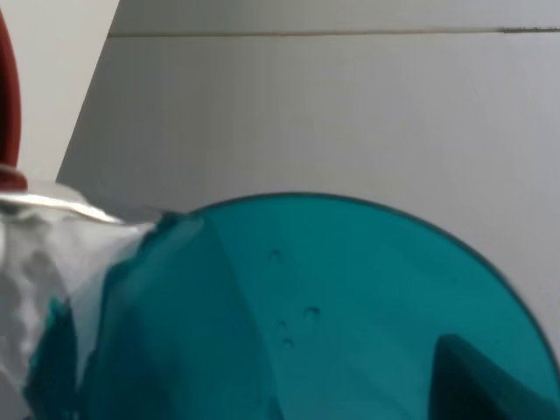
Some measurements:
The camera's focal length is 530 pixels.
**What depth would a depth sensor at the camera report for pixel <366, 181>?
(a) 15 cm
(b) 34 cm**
(b)

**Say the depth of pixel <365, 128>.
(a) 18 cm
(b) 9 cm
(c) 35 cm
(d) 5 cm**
(c)

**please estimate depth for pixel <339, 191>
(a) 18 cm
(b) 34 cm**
(b)

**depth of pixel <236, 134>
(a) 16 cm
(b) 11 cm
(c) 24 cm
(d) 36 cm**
(d)

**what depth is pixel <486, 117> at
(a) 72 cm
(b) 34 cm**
(b)

